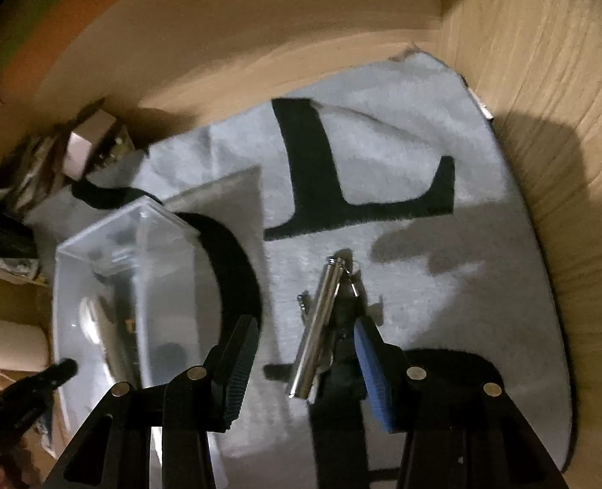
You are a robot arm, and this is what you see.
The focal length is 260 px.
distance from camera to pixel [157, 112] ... 286 mm
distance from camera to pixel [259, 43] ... 232 mm
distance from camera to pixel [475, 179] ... 190 mm
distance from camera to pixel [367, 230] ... 202 mm
